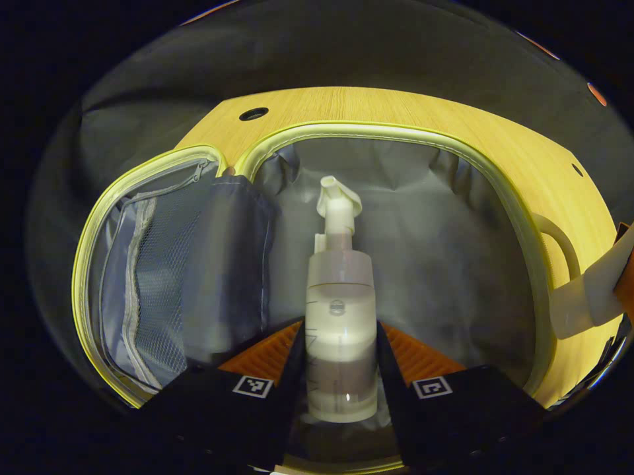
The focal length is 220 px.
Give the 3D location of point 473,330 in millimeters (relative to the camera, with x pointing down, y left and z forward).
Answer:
(102, -147, 142)

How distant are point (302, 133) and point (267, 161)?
48 millimetres

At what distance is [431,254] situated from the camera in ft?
0.608

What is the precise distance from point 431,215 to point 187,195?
296 mm

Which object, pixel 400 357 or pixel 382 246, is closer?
pixel 400 357

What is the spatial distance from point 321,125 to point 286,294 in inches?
7.41

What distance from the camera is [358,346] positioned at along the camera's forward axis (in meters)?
0.103

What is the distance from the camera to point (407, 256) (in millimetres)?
188

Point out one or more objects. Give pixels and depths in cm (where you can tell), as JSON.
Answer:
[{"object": "pump bottle", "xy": [341, 310], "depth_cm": 11.3}, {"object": "open suitcase", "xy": [395, 198], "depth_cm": 21.9}, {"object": "mesh-pocket lid", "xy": [143, 270]}]

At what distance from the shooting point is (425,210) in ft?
0.681

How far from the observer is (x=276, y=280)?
186mm

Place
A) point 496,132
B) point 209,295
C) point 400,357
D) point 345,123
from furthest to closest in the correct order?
point 496,132 → point 345,123 → point 209,295 → point 400,357

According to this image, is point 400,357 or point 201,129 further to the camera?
point 201,129

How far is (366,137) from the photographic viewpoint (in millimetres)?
188

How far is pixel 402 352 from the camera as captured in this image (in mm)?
91

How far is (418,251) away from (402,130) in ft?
0.465

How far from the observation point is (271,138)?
193 millimetres

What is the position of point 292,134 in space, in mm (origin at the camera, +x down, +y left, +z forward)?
(-121, 28, 194)
